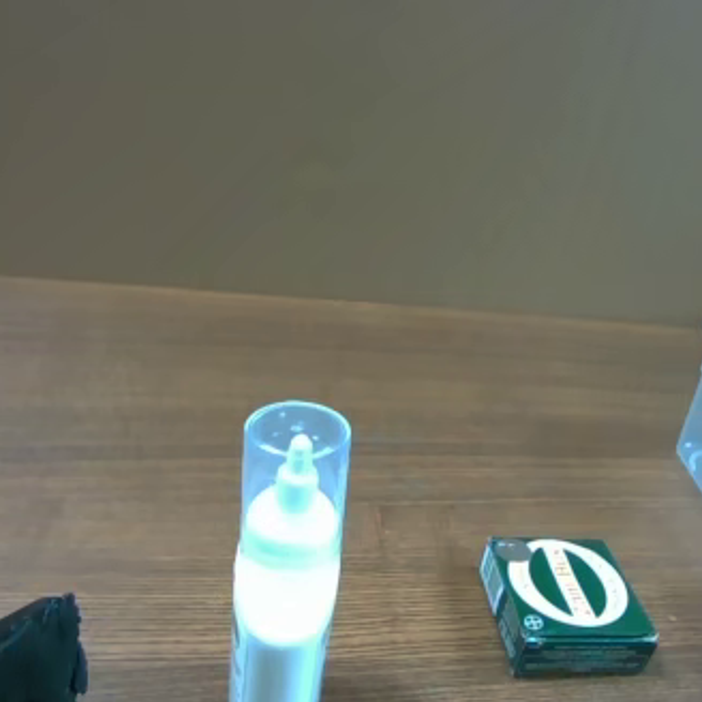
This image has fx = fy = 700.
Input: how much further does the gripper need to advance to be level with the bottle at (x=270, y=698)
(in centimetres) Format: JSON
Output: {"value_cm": 6.5}
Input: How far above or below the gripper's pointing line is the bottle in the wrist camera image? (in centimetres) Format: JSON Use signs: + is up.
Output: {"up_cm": -9.2}
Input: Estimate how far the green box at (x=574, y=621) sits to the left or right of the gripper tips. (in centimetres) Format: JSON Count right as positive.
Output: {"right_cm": 6.7}
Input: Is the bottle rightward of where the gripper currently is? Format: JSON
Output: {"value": false}
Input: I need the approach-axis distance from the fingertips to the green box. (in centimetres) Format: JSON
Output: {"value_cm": 15.6}
